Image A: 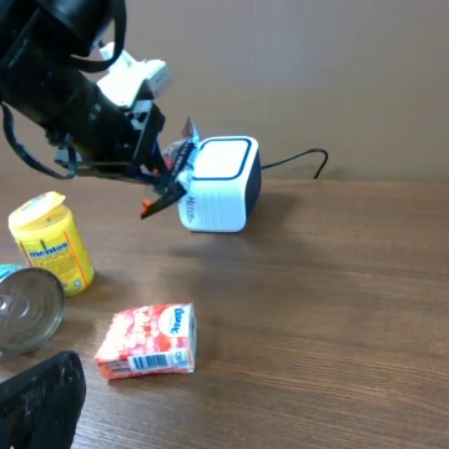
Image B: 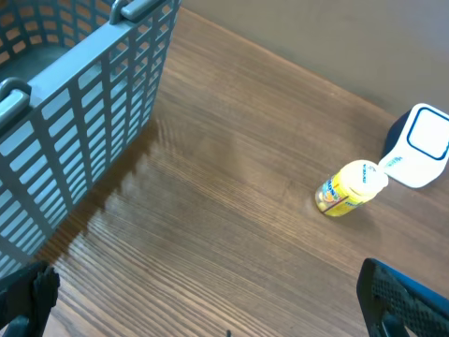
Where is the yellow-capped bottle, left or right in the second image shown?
right
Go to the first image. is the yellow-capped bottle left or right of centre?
left
